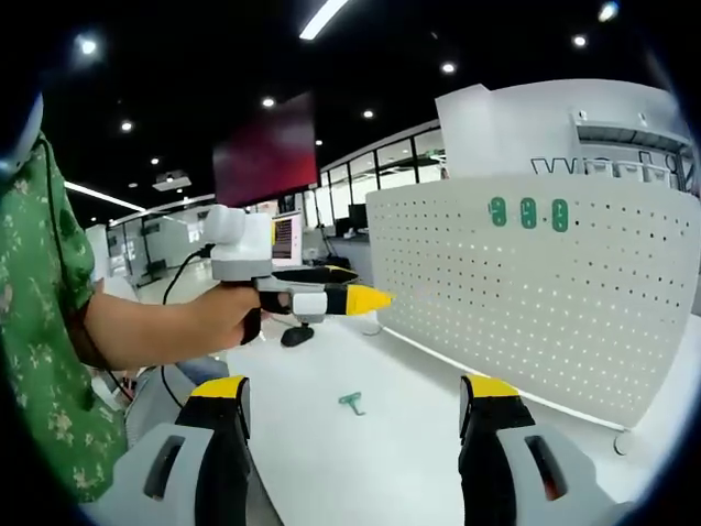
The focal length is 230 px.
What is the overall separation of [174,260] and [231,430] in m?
6.640

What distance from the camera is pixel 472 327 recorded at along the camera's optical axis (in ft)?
1.247

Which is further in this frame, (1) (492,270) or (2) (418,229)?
(2) (418,229)

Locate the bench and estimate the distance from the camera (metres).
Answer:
(362, 462), 0.240 metres

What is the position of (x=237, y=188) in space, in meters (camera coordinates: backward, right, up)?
(-0.852, -0.470, 0.312)

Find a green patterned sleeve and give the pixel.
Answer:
(74, 254)

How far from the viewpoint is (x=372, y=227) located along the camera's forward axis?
0.582 m

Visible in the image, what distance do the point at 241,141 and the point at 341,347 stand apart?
33.96 inches

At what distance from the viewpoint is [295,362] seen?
1.689 feet

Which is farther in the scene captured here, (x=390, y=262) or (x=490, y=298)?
(x=390, y=262)

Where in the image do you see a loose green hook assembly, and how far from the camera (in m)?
(351, 403), 0.366 m

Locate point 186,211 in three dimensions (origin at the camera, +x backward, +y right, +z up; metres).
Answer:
(-4.863, -4.265, 1.370)

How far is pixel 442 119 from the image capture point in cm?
237.3

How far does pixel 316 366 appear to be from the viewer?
492 mm

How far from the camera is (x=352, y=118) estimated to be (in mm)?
3497

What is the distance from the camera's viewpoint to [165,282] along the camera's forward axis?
4.613m

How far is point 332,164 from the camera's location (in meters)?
5.738

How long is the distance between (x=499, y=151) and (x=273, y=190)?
7.972 ft

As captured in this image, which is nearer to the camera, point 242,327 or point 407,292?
point 242,327

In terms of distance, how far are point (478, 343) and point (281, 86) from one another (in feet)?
11.032

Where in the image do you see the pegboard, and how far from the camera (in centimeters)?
(548, 296), 24.7 centimeters
